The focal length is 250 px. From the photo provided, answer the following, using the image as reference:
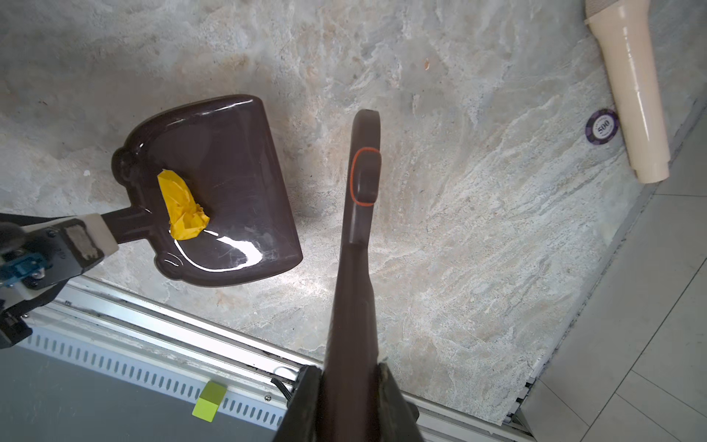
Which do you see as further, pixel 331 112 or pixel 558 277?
pixel 558 277

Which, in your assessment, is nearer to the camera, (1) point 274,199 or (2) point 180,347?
(1) point 274,199

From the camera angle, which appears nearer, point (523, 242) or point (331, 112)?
point (331, 112)

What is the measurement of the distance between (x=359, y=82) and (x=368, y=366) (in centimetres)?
31.3

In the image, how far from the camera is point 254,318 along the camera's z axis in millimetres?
361

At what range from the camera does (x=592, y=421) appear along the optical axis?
359 mm

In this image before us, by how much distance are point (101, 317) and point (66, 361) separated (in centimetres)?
8.5

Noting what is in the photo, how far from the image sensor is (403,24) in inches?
11.52

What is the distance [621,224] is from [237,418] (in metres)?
0.623

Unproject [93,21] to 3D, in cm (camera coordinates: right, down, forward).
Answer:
(-28.1, -23.5, 28.4)

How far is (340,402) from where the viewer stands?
69 millimetres

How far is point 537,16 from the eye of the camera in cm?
29.4

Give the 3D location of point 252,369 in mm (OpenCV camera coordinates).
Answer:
(-134, 185, 377)

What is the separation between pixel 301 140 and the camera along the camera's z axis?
0.315 metres

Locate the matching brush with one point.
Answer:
(363, 172)

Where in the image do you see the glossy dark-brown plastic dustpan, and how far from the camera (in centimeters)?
(236, 183), 24.3 centimeters

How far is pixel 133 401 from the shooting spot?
0.376m

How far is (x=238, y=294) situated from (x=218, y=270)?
0.093 metres

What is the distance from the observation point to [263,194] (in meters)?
0.249
